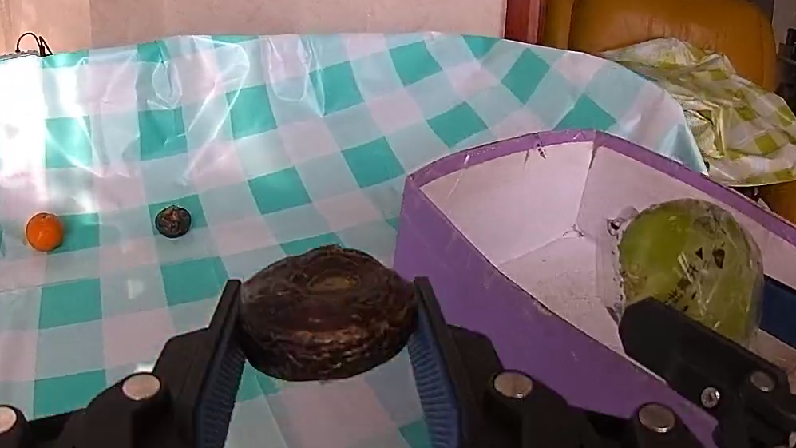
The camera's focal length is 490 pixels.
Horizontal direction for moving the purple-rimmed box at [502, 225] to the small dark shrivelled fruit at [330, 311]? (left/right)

left

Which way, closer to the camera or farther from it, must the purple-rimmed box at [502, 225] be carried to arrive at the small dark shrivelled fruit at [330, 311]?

closer

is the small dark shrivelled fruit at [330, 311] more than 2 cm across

yep

